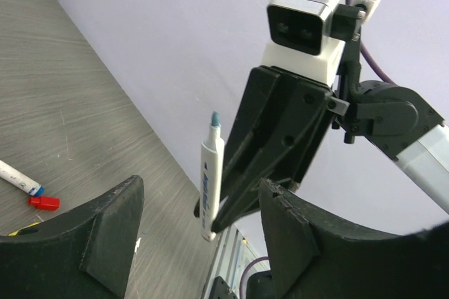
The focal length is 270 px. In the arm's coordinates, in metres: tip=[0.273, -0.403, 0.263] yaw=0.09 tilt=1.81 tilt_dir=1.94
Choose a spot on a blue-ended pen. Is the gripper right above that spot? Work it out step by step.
Blue-ended pen: at (4, 170)
Going straight down, the gripper lands at: (200, 183)
Offset right in the picture ~ -0.090 m
Offset up in the picture ~ 0.131 m
Picture right, in the arm's axes = (cos(yaw), sin(yaw)) = (cos(0.09), sin(0.09)) = (0.996, 0.090)
Picture up, in the arm's axes = (-sin(yaw), cos(yaw)) = (-0.090, 0.996)
Move = offset right * picture right + offset up * picture up = -0.090 * (0.996, 0.090) + 0.131 * (-0.090, 0.996) = (-0.101, 0.122) m
Goal = tip + move = (0.273, -0.403) + (-0.101, 0.122) = (0.172, -0.281) m
Length of the move = sqrt((-0.101)**2 + 0.122**2) = 0.158 m
Lined up (within 0.02 m)? 0.158 >= 0.02, so no
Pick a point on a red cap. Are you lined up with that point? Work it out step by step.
Red cap: at (44, 202)
Going straight down, the gripper lands at: (200, 183)
Offset right in the picture ~ -0.034 m
Offset up in the picture ~ 0.129 m (measured in the arm's xy plane; from this camera angle, the point appears below the landing spot)
Picture right, in the arm's axes = (cos(yaw), sin(yaw)) = (cos(0.09), sin(0.09)) = (0.996, 0.090)
Picture up, in the arm's axes = (-sin(yaw), cos(yaw)) = (-0.090, 0.996)
Move = offset right * picture right + offset up * picture up = -0.034 * (0.996, 0.090) + 0.129 * (-0.090, 0.996) = (-0.045, 0.125) m
Goal = tip + move = (0.273, -0.403) + (-0.045, 0.125) = (0.228, -0.278) m
Length of the move = sqrt((-0.045)**2 + 0.125**2) = 0.133 m
Lined up (within 0.02 m)? 0.133 >= 0.02, so no
